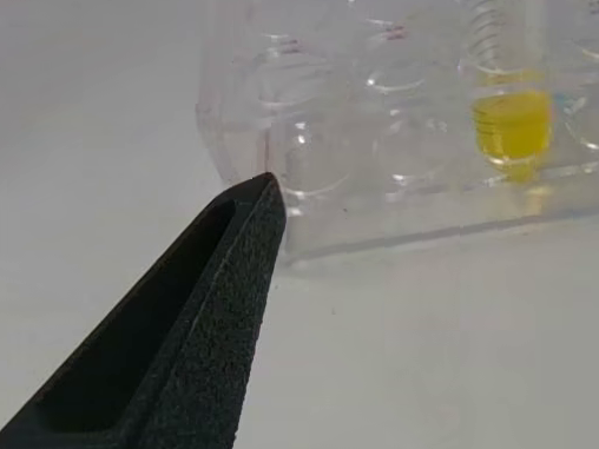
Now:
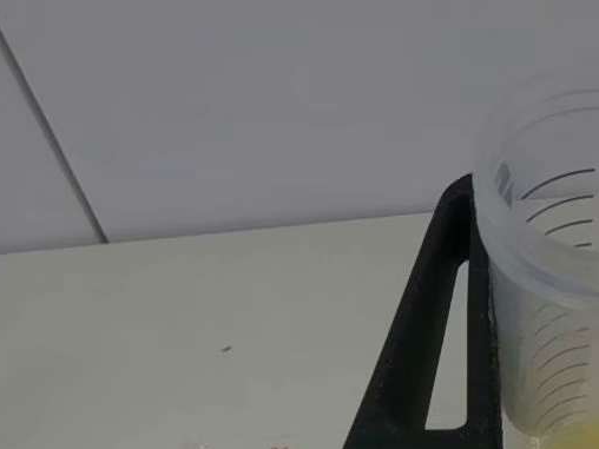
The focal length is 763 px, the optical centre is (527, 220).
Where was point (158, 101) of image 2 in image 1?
out of view
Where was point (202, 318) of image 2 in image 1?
out of view
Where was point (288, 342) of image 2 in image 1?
[276, 10]
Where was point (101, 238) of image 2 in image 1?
out of view
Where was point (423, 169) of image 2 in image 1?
out of view
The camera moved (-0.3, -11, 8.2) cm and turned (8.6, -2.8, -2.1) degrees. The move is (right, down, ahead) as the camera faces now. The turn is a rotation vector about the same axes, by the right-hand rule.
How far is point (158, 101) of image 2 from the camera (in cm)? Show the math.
Same point in image 1: out of view, so can't triangulate
Depth by eye ≈ 34.6 cm
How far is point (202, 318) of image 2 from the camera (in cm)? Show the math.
Same point in image 1: out of view, so can't triangulate
Depth by eye ≈ 35.5 cm
